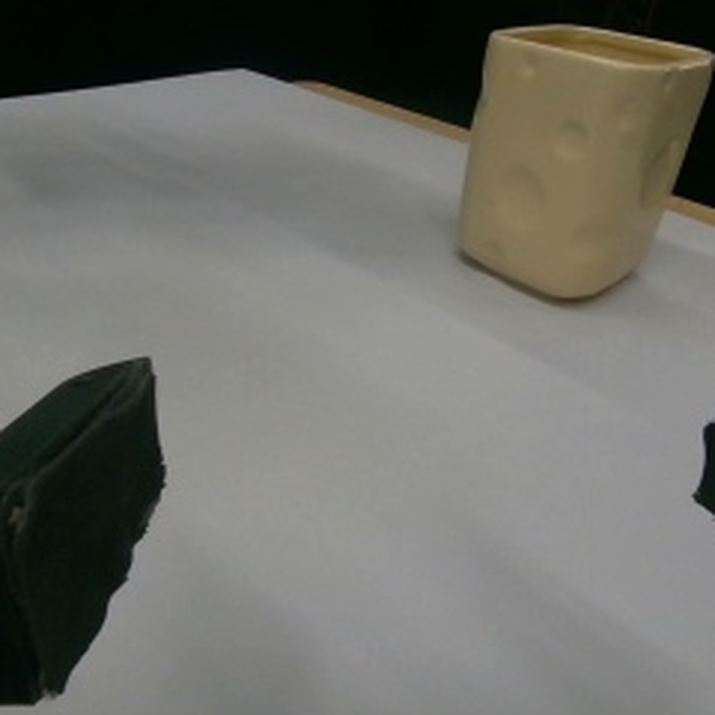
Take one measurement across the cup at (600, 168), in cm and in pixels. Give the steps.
Real span ≈ 9.9 cm
Edges: (470, 142), (674, 183)
Apparent span = √((674 − 470)² + (183 − 142)²) = 208 px
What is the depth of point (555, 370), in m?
0.271
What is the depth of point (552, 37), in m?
0.321
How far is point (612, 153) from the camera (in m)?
0.270
